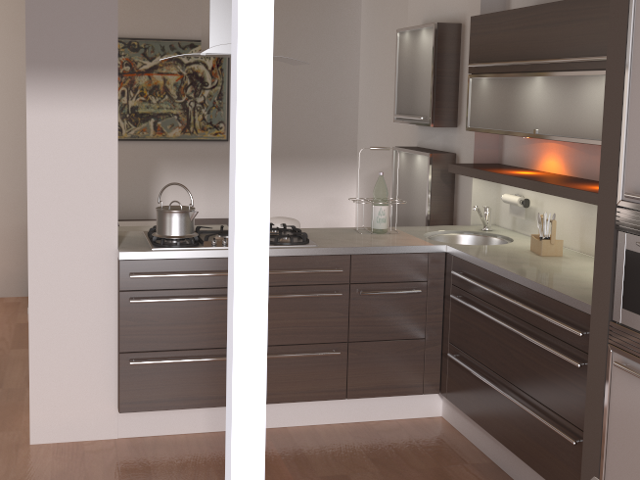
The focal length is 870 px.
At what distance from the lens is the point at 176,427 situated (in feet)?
13.7

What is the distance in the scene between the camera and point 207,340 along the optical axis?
4.06 m

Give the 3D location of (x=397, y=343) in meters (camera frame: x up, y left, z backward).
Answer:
(-0.50, -0.38, -4.34)

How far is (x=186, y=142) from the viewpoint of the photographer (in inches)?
270

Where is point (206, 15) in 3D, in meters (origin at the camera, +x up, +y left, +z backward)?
(1.06, 0.53, -4.02)

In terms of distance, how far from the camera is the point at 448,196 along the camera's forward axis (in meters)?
5.16

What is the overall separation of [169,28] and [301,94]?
1.20m

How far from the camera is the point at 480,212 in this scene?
15.4ft

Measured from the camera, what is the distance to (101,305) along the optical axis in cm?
397

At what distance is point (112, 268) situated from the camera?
3.95m

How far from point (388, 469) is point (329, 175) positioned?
3694 millimetres

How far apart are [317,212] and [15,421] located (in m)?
3.56

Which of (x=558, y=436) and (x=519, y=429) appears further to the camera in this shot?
(x=519, y=429)

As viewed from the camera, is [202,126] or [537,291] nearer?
[537,291]

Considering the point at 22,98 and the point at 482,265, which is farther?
the point at 22,98

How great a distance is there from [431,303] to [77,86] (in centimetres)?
199

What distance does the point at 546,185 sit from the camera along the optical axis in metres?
3.92

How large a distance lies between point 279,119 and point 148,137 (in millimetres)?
1082

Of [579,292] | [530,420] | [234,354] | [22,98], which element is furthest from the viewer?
[22,98]

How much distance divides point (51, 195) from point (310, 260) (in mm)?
1237

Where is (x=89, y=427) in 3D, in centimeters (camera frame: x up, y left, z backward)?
(-87, 108, -405)

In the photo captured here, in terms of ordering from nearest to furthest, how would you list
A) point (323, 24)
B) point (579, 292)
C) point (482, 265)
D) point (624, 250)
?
point (624, 250)
point (579, 292)
point (482, 265)
point (323, 24)

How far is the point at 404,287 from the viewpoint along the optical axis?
14.1 ft
